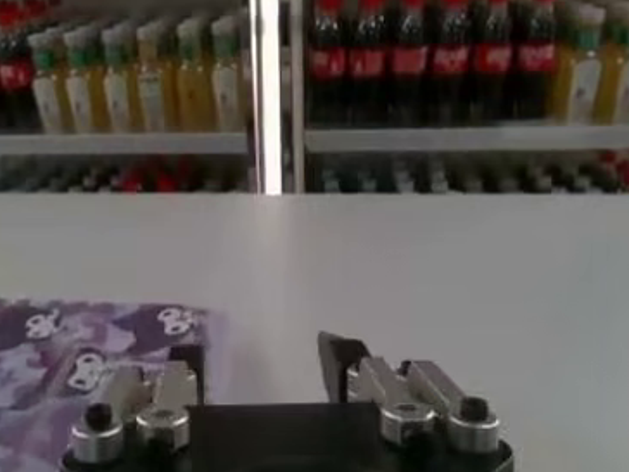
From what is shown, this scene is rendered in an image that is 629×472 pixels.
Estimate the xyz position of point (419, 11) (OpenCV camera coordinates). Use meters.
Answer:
(0.175, -0.382, 0.993)

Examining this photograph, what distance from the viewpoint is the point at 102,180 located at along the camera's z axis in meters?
1.266

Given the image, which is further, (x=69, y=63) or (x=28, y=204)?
(x=69, y=63)

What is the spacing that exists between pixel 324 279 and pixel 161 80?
0.759m

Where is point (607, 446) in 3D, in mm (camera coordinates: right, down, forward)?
(139, 101, 290)

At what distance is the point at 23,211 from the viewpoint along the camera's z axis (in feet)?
1.812

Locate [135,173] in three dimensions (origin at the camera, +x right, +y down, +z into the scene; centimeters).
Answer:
(-38.5, -13.3, 119.3)

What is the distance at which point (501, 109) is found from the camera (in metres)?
1.057

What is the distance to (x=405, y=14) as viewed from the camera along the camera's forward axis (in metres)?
1.000

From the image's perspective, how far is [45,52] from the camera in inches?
41.12

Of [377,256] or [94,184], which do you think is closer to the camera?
[377,256]

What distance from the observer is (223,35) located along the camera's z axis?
1.021 m

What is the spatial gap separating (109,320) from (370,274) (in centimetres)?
19.3

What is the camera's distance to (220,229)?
510 millimetres

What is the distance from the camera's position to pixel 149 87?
41.41 inches

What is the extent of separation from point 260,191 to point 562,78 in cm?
55.4

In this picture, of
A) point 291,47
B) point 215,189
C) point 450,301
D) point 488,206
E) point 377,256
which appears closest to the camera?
point 450,301

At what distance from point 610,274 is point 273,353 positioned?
0.256 meters

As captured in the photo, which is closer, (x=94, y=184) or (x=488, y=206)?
(x=488, y=206)

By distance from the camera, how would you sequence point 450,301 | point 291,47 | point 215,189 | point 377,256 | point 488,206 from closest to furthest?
1. point 450,301
2. point 377,256
3. point 488,206
4. point 291,47
5. point 215,189

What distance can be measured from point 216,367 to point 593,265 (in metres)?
0.292

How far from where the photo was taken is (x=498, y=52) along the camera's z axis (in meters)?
1.002

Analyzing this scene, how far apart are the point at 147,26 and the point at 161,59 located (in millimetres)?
66
